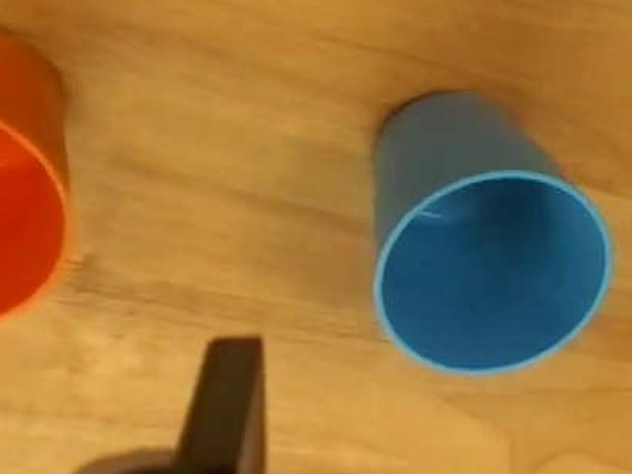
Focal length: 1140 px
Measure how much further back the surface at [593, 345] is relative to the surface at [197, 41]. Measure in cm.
8.4

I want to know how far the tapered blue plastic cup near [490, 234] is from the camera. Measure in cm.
42.7

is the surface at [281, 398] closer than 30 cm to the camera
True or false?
False

